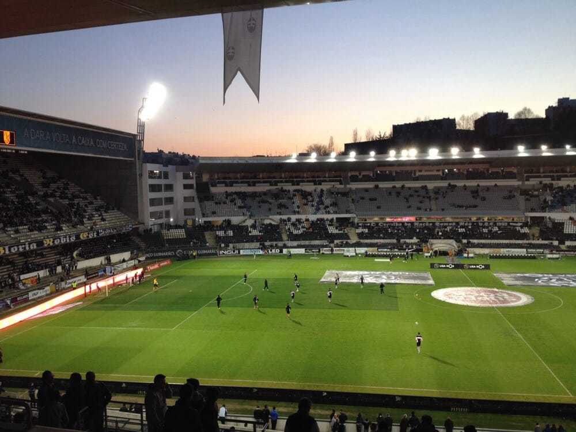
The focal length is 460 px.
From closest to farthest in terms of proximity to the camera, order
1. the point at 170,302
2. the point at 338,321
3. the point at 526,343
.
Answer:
1. the point at 526,343
2. the point at 338,321
3. the point at 170,302

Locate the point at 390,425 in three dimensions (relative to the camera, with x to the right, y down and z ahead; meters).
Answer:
(3.24, 6.60, 14.39)

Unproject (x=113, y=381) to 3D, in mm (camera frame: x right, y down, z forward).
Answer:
(-7620, 7218, 19906)

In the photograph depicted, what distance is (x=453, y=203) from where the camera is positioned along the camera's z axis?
70.8m

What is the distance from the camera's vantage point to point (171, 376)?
21.4 m

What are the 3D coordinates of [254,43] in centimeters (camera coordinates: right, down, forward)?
(-39, -205, 544)

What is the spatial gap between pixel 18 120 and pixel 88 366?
28.4 m

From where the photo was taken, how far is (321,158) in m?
72.3

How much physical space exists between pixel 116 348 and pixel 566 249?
53580mm

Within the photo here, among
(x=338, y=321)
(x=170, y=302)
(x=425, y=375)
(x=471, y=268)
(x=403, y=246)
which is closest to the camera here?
(x=425, y=375)

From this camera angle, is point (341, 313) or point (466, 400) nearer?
point (466, 400)

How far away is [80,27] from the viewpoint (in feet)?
16.7

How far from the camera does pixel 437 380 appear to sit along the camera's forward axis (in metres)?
20.2

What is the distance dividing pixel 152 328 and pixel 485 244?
46031 mm

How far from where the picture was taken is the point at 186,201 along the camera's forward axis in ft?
236

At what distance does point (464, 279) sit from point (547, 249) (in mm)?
20632

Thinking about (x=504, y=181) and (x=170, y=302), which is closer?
(x=170, y=302)

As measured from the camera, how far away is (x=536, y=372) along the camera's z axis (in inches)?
820

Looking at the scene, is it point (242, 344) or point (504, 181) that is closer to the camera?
point (242, 344)

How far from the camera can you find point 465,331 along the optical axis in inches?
1069

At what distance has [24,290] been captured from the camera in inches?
1459

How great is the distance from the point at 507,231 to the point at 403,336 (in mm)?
43997

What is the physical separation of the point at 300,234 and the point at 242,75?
206ft
